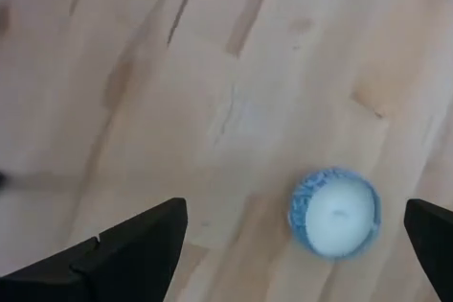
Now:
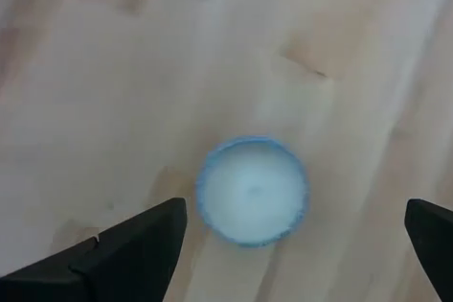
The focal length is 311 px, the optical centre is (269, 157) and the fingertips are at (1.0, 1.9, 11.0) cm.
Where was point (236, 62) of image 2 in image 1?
[315, 104]
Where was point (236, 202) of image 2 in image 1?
[326, 223]
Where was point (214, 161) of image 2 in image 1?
[313, 189]
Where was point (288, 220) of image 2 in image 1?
[362, 236]
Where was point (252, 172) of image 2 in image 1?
[339, 199]
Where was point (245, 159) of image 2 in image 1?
[336, 186]
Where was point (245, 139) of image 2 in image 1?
[328, 170]
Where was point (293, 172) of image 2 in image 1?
[368, 196]
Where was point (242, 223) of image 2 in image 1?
[328, 239]
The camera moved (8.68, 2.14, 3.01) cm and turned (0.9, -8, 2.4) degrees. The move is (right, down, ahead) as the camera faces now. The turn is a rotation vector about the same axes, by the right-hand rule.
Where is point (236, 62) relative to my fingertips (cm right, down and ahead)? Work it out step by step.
In image 1: (315, 104)
Lens distortion: small
With the camera's turn undone = (315, 104) rotated by (-0.9, 8, -2.4) degrees = (358, 105)
Parallax in x = 358 - 236 = 122 px
Pixels from centre = 358 - 269 = 89 px
Depth = (focal length * move right - pixels from centre * move ahead) / parallax = (311 * 8.68 - 89 * 3.01) / 122 = (2699.48 - 267.89) / 122 = 2431.59 / 122 = 19.9 cm
Right of the camera = (x - centre x) * depth / focal length = (236 - 269) * 19.9 / 311 = -2.1 cm
Down from the camera = (y - centre y) * depth / focal length = (62 - 157) * 19.9 / 311 = -6.1 cm
From the fingertips = (right, down, depth) - fingertips = (-2.1, -6.1, 19.9) - (1.0, 1.9, 11.0) = (-3.1, -8.0, 8.9) cm
If I closed now, would that point be between the fingertips? no
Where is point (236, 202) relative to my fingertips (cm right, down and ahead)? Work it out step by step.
In image 1: (326, 223)
Lens distortion: small
With the camera's turn undone = (326, 223) rotated by (-0.9, 8, -2.4) degrees = (376, 227)
Parallax in x = 376 - 236 = 140 px
Pixels from centre = 376 - 269 = 107 px
Depth = (focal length * move right - pixels from centre * move ahead) / parallax = (311 * 8.68 - 107 * 3.01) / 140 = (2699.48 - 322.07) / 140 = 2377.41 / 140 = 17.0 cm
Right of the camera = (x - centre x) * depth / focal length = (236 - 269) * 17.0 / 311 = -1.8 cm
Down from the camera = (y - centre y) * depth / focal length = (202 - 157) * 17.0 / 311 = 2.5 cm
From the fingertips = (right, down, depth) - fingertips = (-1.8, 2.5, 17.0) - (1.0, 1.9, 11.0) = (-2.8, 0.6, 6.0) cm
If I closed now, would that point be between the fingertips? no
